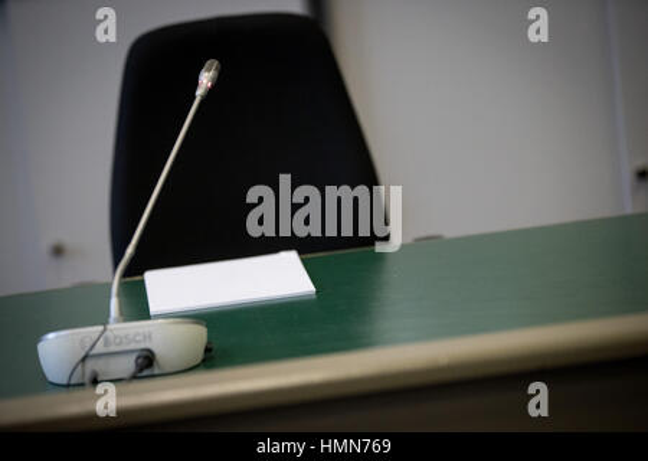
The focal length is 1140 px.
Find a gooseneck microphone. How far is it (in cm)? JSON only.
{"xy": [130, 336], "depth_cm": 124.8}
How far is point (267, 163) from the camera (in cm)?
222.7
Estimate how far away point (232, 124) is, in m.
2.223
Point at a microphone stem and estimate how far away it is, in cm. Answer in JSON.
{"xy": [146, 216], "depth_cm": 140.2}
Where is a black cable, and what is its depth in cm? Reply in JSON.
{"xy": [85, 355], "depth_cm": 124.0}
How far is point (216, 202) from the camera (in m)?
2.200
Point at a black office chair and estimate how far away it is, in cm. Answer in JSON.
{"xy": [229, 136], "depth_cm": 221.9}
